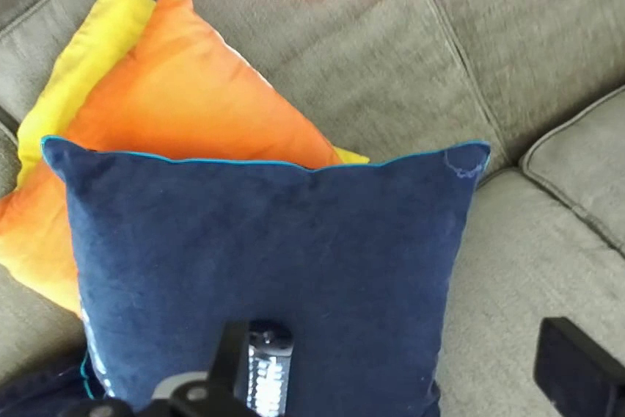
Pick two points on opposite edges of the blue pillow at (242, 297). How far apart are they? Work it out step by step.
Real size ≈ 36.5 cm
Opposite edges: (81, 296), (445, 300)
Size in pixels = √((445 − 81)² + (300 − 296)²) = 364 px
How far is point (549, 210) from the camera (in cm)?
76.0
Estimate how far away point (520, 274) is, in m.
0.71
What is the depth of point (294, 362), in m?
0.52
